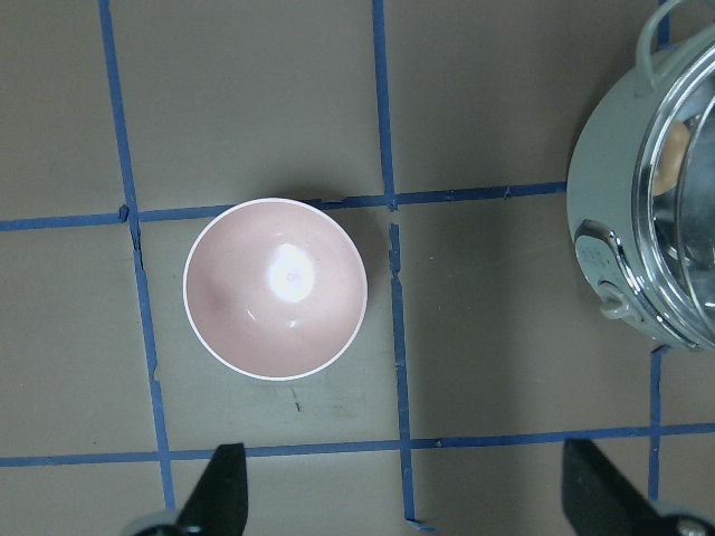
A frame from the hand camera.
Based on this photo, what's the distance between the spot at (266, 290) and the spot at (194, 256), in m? 0.076 meters
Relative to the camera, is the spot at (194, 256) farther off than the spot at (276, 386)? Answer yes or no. no
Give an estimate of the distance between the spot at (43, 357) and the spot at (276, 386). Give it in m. 0.228 meters
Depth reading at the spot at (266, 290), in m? 0.477 meters
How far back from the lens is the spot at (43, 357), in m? 0.501 meters
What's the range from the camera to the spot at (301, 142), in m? 0.463 meters
